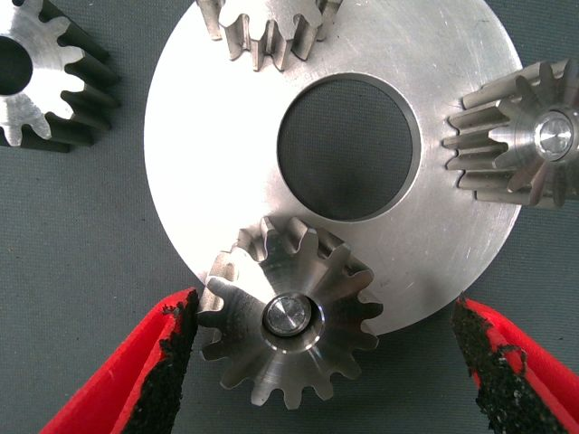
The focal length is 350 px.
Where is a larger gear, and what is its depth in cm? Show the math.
Location: (289, 324)
Edge pixels: (252, 380), (333, 236)
Size in the image = √((333 - 252)² + (380 - 236)²) = 165 px
Real size ≈ 4.5 cm
Distance from the camera = focal length × real size / size in the image = 350 × 4.5 / 165 = 9.5 cm
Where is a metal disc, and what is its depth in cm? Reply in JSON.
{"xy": [208, 181], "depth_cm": 11.9}
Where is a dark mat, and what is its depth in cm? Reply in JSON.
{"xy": [81, 271], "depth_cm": 12.7}
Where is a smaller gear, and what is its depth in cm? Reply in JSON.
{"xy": [41, 77], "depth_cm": 9.3}
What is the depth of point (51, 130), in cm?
9.6
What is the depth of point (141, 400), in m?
0.06
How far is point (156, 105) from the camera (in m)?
0.11
